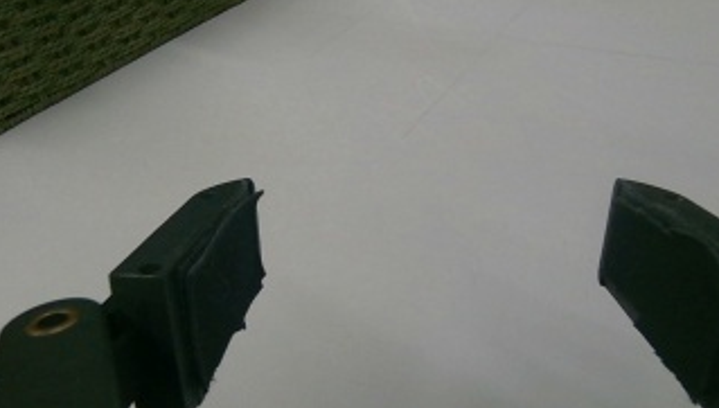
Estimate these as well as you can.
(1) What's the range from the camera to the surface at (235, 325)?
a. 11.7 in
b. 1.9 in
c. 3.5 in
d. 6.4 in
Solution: c.
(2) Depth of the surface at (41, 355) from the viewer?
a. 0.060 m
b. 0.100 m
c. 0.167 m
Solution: a.
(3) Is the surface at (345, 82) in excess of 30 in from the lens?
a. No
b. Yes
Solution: a.
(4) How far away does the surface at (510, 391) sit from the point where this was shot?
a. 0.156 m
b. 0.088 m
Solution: a.
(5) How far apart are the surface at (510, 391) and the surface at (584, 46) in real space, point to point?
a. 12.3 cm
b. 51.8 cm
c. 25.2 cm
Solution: c.
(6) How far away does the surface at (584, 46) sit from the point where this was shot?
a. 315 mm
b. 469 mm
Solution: a.
